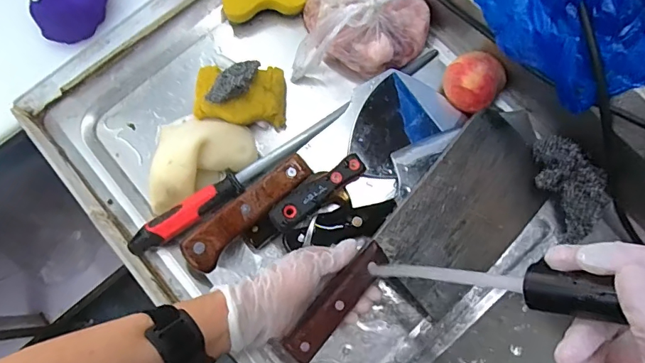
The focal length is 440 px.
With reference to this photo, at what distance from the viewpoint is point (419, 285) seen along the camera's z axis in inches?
18.49

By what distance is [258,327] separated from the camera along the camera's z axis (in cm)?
40.5

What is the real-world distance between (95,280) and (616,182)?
1.155 m

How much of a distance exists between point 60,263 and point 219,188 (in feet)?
2.750

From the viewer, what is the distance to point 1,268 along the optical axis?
1.188 m

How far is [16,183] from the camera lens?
3.576 feet

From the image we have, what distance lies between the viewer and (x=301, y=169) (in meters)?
0.497

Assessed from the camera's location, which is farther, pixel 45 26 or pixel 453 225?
pixel 45 26

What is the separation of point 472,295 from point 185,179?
0.346m

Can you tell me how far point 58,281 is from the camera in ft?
3.635

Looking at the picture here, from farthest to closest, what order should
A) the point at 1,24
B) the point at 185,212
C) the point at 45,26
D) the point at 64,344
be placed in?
the point at 1,24
the point at 45,26
the point at 185,212
the point at 64,344

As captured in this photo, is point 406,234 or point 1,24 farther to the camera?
point 1,24

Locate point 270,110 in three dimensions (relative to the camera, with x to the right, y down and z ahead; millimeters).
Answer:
(-62, -84, 530)

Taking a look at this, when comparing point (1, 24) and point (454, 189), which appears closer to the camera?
point (454, 189)

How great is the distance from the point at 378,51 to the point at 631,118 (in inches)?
10.49

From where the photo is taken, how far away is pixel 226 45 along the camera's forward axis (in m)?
0.577

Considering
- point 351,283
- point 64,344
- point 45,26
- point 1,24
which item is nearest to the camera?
point 64,344

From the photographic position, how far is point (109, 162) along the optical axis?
1.799 ft

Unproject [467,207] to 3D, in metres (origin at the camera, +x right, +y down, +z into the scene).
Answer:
(0.160, 0.028, 0.490)

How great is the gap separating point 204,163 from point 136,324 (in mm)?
214

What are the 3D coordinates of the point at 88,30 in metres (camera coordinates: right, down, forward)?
(-0.299, -0.194, 0.571)

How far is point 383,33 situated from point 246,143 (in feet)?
0.676

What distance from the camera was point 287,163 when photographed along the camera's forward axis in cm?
49.2
